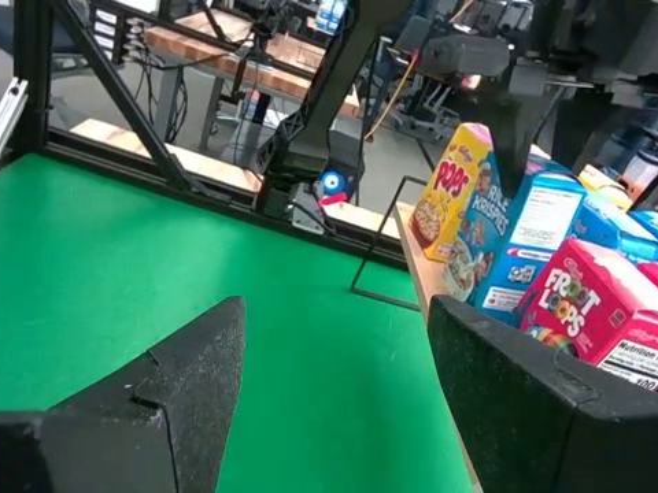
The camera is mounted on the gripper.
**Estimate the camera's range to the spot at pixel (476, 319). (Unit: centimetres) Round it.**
Maybe 9 cm.

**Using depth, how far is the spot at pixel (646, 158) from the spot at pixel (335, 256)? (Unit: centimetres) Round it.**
428 cm or so.

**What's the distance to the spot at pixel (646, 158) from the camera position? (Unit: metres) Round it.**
3.92 m from the camera.

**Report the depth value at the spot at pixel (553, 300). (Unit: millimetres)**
I'd say 265 mm.

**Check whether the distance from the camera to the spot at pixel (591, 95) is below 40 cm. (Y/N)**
Y

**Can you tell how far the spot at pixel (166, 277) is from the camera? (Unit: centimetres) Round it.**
51 cm, roughly.

